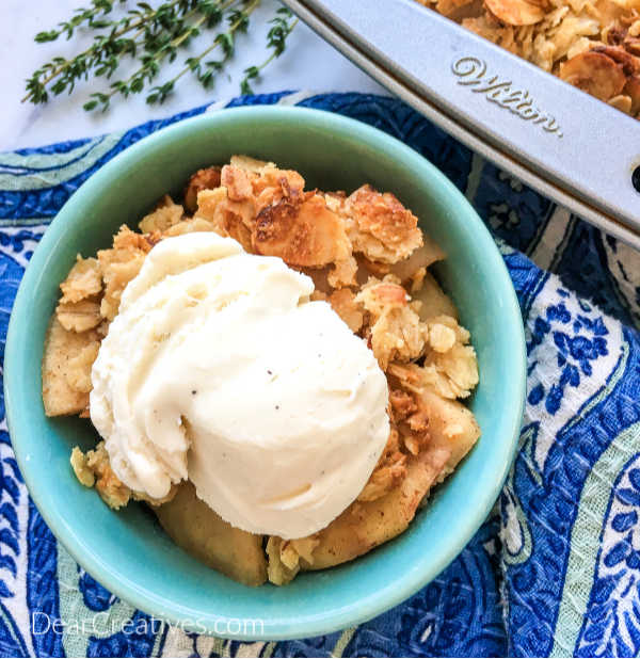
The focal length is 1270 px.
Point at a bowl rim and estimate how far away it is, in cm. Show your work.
Position in the image: (336, 613)
Edge pixels: (238, 639), (293, 110)
Size in the image = √((293 - 238)² + (639 - 110)²) = 532 px
Physical size ≈ 12.2 cm
Distance from the camera = focal length · physical size / size in the image = 1270 · 12.2 / 532 = 29.1 cm
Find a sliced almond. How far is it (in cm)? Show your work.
Position in the image: (594, 75)
Edge pixels: (562, 64), (624, 84)
Size in the image = √((624 - 562)² + (84 - 64)²) = 65 px
Physical size ≈ 1.6 cm
Distance from the camera = focal length · physical size / size in the image = 1270 · 1.6 / 65 = 31.3 cm
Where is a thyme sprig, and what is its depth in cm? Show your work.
Position in the image: (273, 44)
Edge pixels: (243, 93), (290, 12)
Size in the image = √((290 - 243)² + (93 - 12)²) = 94 px
Physical size ≈ 2.7 cm
Distance from the camera = focal length · physical size / size in the image = 1270 · 2.7 / 94 = 36.5 cm
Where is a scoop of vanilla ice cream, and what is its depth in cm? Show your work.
Position in the image: (238, 388)
Edge pixels: (127, 286), (355, 497)
Size in the image = √((355 - 127)² + (497 - 286)²) = 311 px
Physical size ≈ 6.8 cm
Distance from the camera = focal length · physical size / size in the image = 1270 · 6.8 / 311 = 27.8 cm
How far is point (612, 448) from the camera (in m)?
0.322
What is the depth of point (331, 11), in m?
0.326
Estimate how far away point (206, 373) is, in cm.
27.4
